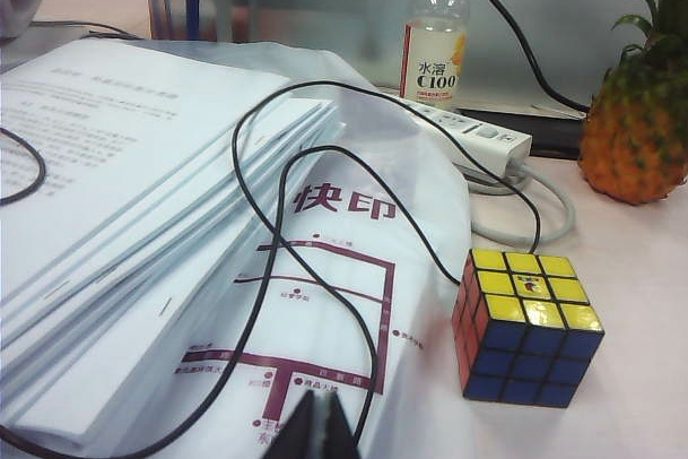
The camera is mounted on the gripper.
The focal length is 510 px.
With respect to the fingers, the power strip at (x=475, y=138) is located on the right.
To be level with the pineapple at (x=650, y=126), the gripper must still advance 0.338 m.
To bring the tool in line with the pineapple at (x=650, y=126), nudge it right.
